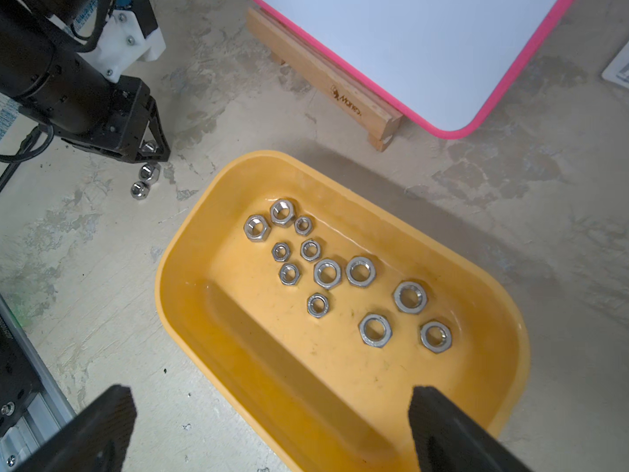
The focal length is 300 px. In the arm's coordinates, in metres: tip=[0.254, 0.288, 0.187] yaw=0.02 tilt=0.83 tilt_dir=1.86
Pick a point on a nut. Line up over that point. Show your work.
Nut: at (257, 222)
Spot straight below the gripper: (329, 368)
Error right in the image ≈ -0.065 m
Error up in the image ≈ 0.127 m
Image right, in the arm's axes = (cos(yaw), sin(yaw)) = (cos(0.02), sin(0.02)) = (1.000, 0.020)
Image up, in the arm's axes = (-sin(yaw), cos(yaw)) = (-0.020, 1.000)
Move = error right · image right + error up · image up = -0.065 · (1.000, 0.020) + 0.127 · (-0.020, 1.000) = (-0.068, 0.126) m
Target = tip + move = (0.254, 0.288) + (-0.068, 0.126) = (0.186, 0.414) m
Distance to move = √((-0.068)² + 0.126²) = 0.143 m
Lined up before the move (within 0.02 m)? 0.143 ≥ 0.02, so no
